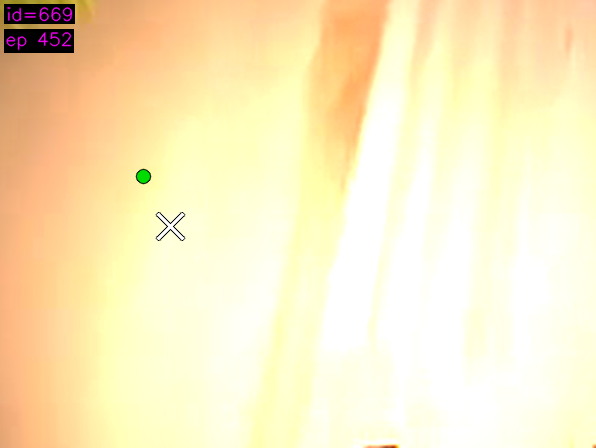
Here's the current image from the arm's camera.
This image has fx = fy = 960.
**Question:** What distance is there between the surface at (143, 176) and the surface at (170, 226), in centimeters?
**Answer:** 1.6

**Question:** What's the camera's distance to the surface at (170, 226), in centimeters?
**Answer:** 22.9

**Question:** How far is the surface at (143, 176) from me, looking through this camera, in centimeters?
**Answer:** 23.7

